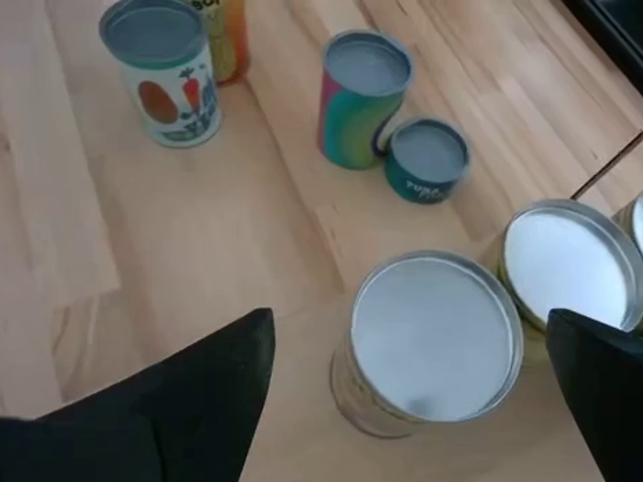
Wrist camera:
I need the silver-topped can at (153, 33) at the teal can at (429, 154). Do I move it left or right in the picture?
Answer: right
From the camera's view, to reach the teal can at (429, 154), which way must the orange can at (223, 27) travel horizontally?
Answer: right
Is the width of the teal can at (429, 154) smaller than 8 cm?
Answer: yes
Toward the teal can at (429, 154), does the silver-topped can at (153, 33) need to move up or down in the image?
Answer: down
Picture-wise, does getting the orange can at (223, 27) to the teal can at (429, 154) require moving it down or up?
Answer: down
